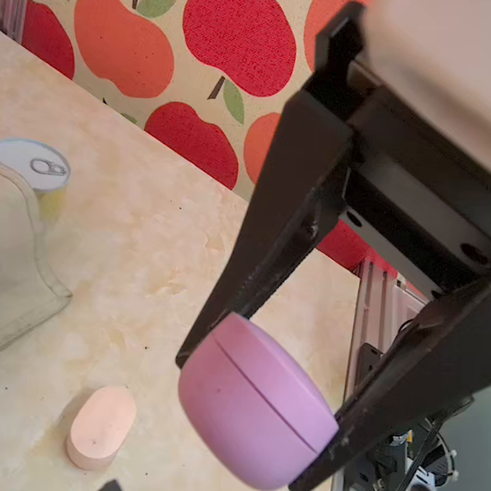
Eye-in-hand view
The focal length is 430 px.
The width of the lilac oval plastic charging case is 3.7 cm.
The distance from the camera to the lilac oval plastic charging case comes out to 9.8 cm.
